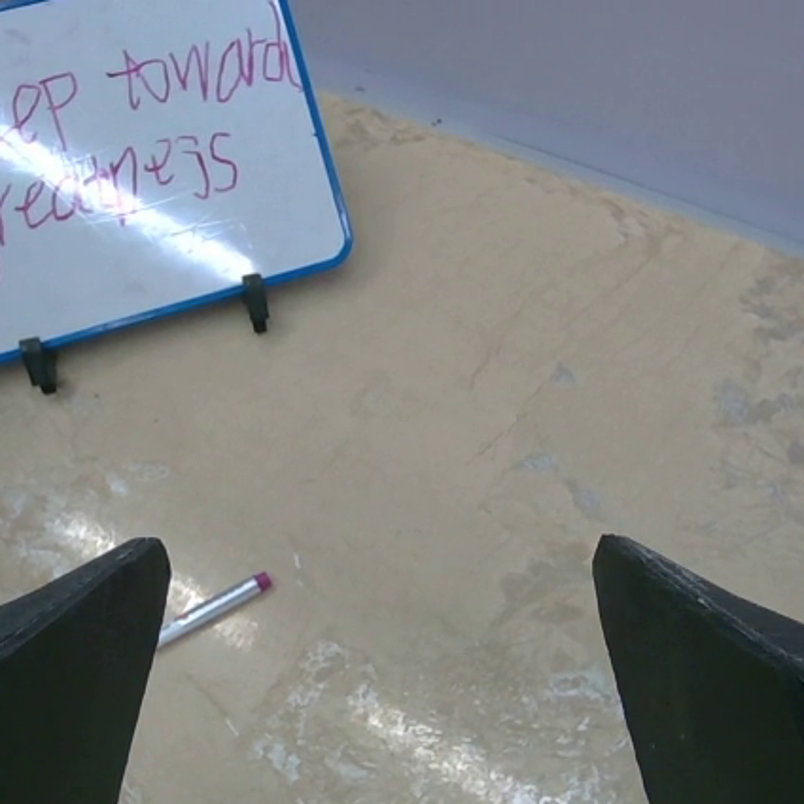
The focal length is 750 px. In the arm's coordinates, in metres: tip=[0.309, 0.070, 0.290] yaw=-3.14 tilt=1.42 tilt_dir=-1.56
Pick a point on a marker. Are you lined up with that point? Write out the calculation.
Marker: at (239, 594)
Going straight down, the gripper lands at: (404, 771)
Gap right in the image: about -0.094 m
Gap up in the image: about 0.095 m
Image right, in the arm's axes = (cos(yaw), sin(yaw)) = (cos(-3.14), sin(-3.14)) = (-1.000, -0.002)
Image up, in the arm's axes = (-sin(yaw), cos(yaw)) = (0.002, -1.000)
Move = gap right * image right + gap up * image up = -0.094 * (-1.000, -0.002) + 0.095 * (0.002, -1.000) = (0.094, -0.095) m
Target = tip + move = (0.309, 0.070) + (0.094, -0.095) = (0.403, -0.025) m
Length of the move = sqrt(0.094^2 + (-0.095)^2) = 0.134 m
Lined up (within 0.02 m)? 0.134 >= 0.02, so no
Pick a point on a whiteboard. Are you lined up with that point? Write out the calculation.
Whiteboard: at (74, 169)
Going straight down, the gripper lands at: (404, 771)
Gap right in the image: about -0.209 m
Gap up in the image: about 0.352 m
Image right, in the arm's axes = (cos(yaw), sin(yaw)) = (cos(-3.14), sin(-3.14)) = (-1.000, -0.002)
Image up, in the arm's axes = (-sin(yaw), cos(yaw)) = (0.002, -1.000)
Move = gap right * image right + gap up * image up = -0.209 * (-1.000, -0.002) + 0.352 * (0.002, -1.000) = (0.210, -0.352) m
Target = tip + move = (0.309, 0.070) + (0.210, -0.352) = (0.519, -0.282) m
Length of the move = sqrt(0.210^2 + (-0.352)^2) = 0.410 m
Lined up (within 0.02 m)? 0.410 >= 0.02, so no
